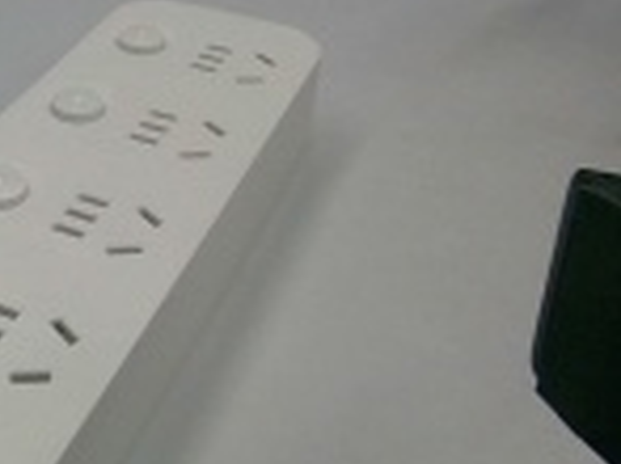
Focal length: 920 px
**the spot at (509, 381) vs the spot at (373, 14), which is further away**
The spot at (373, 14)

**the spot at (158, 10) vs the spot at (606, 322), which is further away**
The spot at (158, 10)

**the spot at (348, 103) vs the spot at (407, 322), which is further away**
The spot at (348, 103)

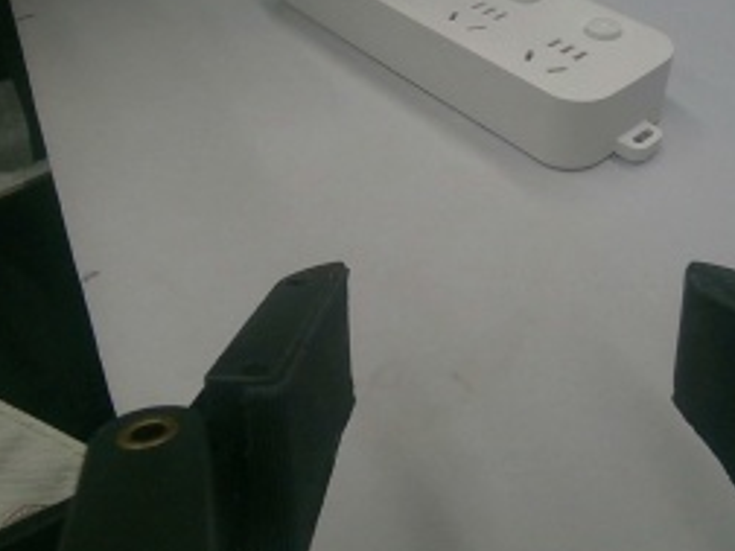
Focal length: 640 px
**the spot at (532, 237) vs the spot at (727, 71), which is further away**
The spot at (727, 71)

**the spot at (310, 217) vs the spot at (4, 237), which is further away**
The spot at (4, 237)

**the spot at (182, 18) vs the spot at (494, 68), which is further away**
The spot at (182, 18)

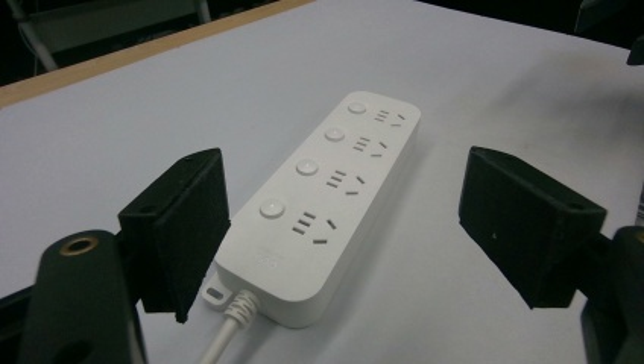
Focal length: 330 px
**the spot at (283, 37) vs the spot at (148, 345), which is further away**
The spot at (283, 37)

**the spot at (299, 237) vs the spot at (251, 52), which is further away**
The spot at (251, 52)

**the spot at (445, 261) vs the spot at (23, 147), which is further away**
The spot at (23, 147)

